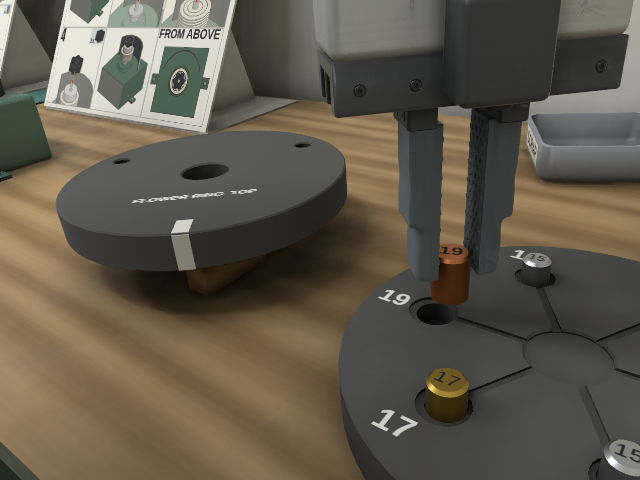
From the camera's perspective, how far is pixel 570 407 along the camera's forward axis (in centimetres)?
21.6

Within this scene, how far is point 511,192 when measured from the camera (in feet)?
0.767

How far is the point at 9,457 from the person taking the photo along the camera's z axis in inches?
10.22

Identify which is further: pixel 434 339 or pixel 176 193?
pixel 176 193

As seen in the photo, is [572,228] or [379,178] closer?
[572,228]

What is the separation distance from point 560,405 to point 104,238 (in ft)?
0.845

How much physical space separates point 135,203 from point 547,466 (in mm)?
280

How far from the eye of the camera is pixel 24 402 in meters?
0.279

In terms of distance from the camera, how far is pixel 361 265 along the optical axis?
37.7cm

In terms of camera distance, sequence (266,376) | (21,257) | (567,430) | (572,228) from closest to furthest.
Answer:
(567,430)
(266,376)
(572,228)
(21,257)

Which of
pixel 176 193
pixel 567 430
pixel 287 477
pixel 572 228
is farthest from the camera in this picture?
pixel 572 228

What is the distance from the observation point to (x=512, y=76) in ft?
0.575

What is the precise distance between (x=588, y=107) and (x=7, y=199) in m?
0.643

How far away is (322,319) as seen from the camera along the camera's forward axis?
324 millimetres

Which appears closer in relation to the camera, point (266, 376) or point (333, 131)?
point (266, 376)

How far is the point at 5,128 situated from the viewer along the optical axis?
2.009ft

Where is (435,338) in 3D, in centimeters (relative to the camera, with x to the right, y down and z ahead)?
(5.6, 4.8, 26.1)

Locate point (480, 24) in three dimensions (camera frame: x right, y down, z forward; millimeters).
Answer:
(50, -67, 166)

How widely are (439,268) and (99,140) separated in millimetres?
609

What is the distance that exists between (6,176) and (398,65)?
1.849 ft

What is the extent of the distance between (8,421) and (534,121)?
0.523 meters

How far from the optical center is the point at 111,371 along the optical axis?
11.66 inches

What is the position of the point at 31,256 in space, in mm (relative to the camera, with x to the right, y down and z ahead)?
(-232, 13, 430)
